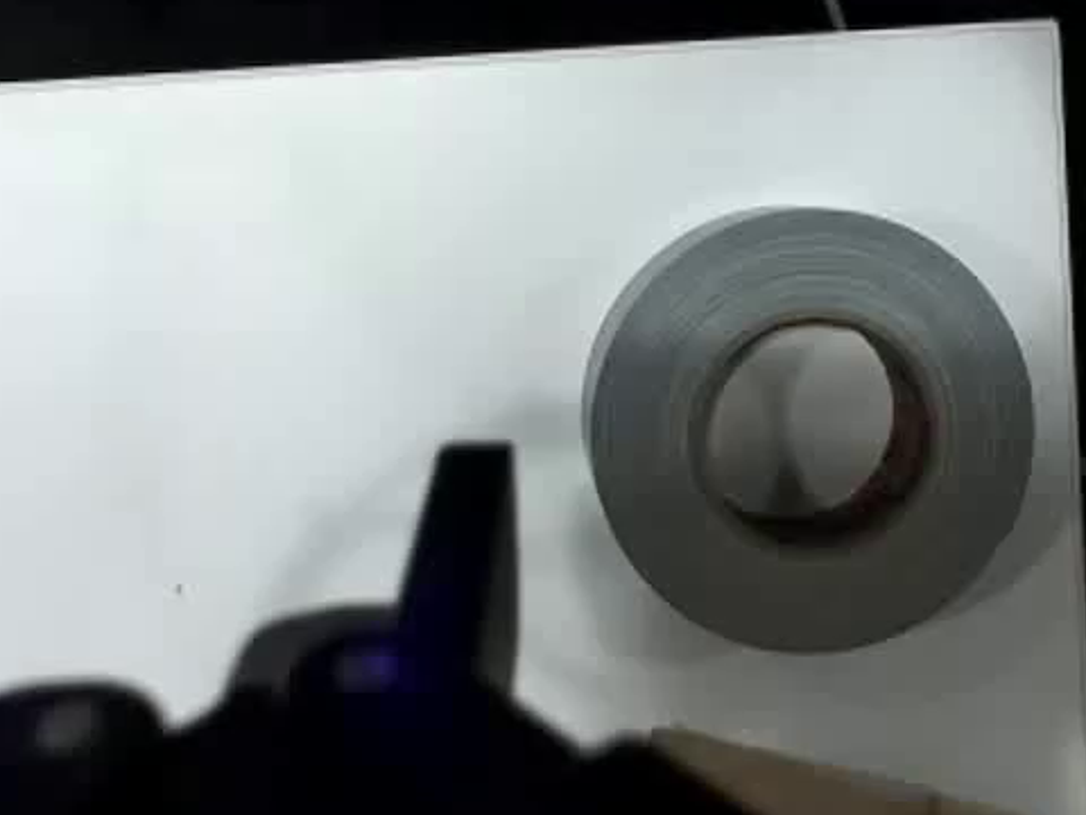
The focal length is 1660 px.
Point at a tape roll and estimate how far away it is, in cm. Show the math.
Position in the image: (820, 580)
Edges: (584, 430), (1032, 430)
Size in the image = 1032 - 584 = 448 px
Real size ≈ 15.4 cm
Distance from the camera = focal length * real size / size in the image = 1660 * 15.4 / 448 = 57.1 cm
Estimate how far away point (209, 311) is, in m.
0.56
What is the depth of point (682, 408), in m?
0.56
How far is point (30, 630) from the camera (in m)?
0.56
